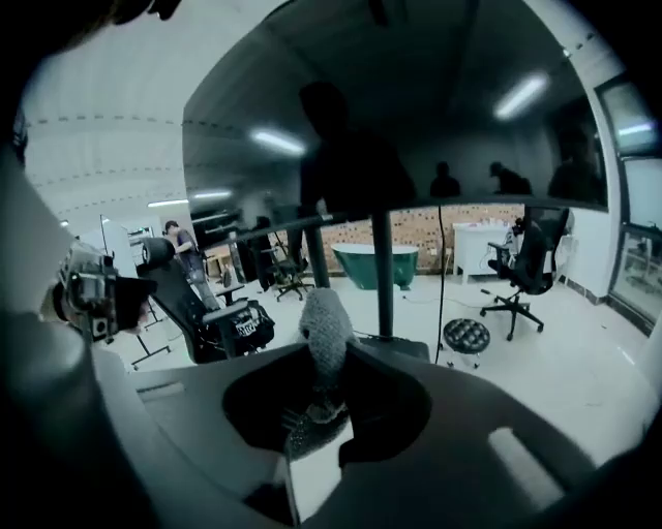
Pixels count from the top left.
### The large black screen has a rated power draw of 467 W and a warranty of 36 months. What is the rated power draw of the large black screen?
The large black screen has a rated power draw of 467 W.

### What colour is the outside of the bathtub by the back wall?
Dark green.

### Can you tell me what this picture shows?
A wide-angle view of a bright room with a large dark screen, office chairs, a tub, a stool and a person on the left, with a grey textured object near the gripper in front.

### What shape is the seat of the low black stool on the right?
The seat of the stool is round.

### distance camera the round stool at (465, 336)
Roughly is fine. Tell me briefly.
The round stool at (465, 336) sits 3 feet from the camera.

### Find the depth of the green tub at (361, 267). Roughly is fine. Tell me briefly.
The green tub at (361, 267) has a depth from the camera of 7 feet.

